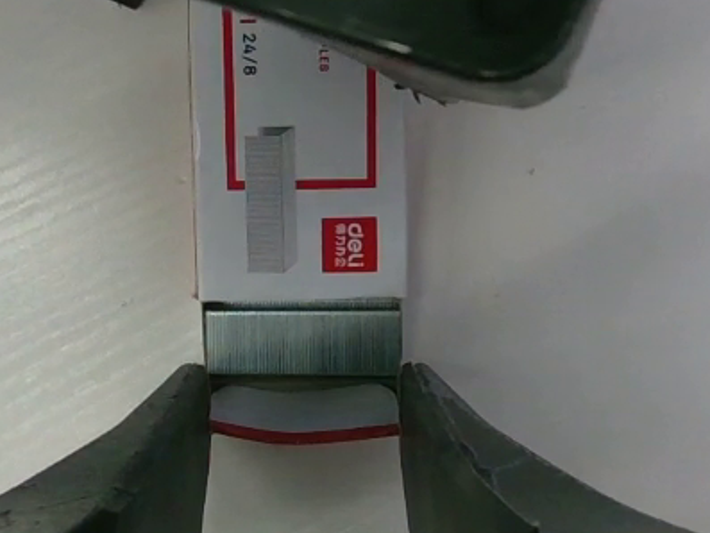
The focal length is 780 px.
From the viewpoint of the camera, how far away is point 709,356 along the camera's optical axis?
0.528 ft

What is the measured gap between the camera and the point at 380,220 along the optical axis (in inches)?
5.48

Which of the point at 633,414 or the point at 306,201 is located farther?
the point at 633,414

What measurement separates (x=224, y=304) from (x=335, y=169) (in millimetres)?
32

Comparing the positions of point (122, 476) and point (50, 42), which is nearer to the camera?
point (122, 476)

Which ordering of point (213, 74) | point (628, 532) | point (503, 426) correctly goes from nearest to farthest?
point (628, 532)
point (213, 74)
point (503, 426)

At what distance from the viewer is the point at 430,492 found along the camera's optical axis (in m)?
0.102

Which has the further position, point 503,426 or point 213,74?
point 503,426

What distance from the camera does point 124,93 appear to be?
147mm

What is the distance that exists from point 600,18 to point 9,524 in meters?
0.138

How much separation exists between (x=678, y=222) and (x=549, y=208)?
27mm

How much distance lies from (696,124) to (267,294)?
92 millimetres

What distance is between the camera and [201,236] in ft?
0.453

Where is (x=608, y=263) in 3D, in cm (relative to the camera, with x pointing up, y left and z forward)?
(0.0, -5.1, 15.8)

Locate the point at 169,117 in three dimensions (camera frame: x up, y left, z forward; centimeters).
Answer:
(2.9, 3.6, 14.8)

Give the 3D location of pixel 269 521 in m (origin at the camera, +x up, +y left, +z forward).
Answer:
(-0.051, 0.017, 0.153)

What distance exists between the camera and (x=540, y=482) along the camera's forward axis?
8.8 centimetres

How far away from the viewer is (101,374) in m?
0.149

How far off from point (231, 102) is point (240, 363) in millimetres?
47

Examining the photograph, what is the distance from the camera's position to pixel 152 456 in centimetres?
9.4

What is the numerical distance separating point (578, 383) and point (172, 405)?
85 mm

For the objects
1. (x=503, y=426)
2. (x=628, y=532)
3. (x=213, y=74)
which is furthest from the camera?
(x=503, y=426)

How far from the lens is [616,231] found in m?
0.158
